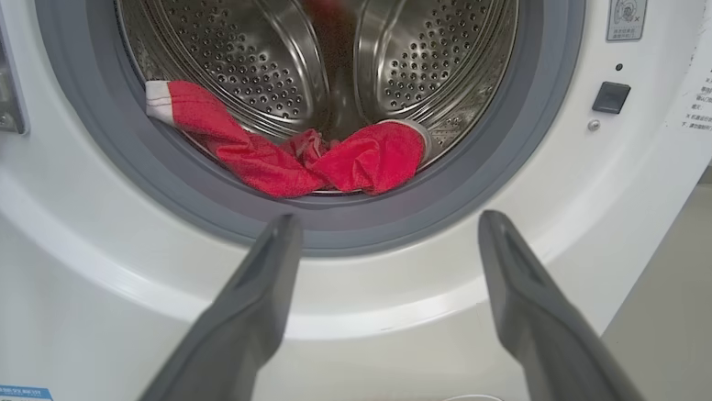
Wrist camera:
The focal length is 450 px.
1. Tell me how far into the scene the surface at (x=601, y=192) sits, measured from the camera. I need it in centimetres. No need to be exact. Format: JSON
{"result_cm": 32}
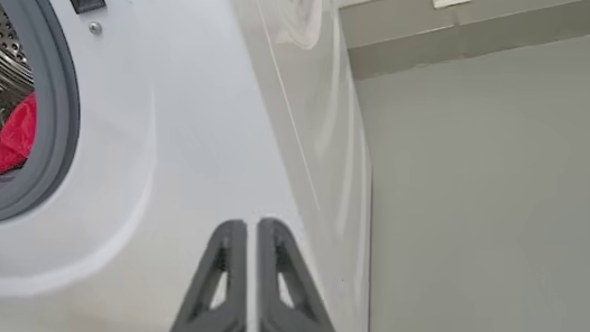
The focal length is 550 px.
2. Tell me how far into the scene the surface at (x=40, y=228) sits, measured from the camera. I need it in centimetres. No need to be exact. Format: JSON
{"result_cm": 47}
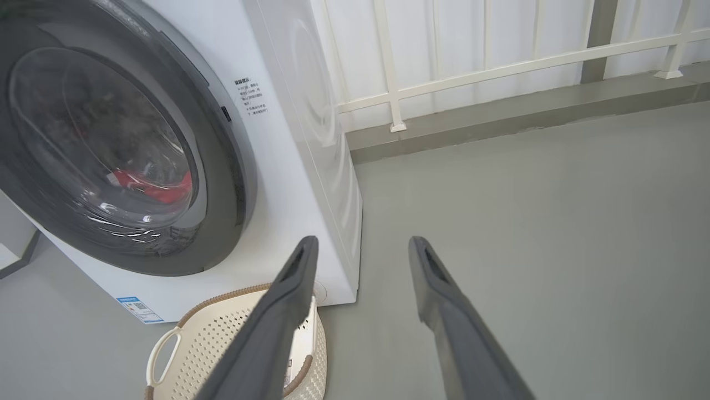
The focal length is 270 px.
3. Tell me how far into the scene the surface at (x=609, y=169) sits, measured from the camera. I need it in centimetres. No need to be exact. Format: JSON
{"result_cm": 77}
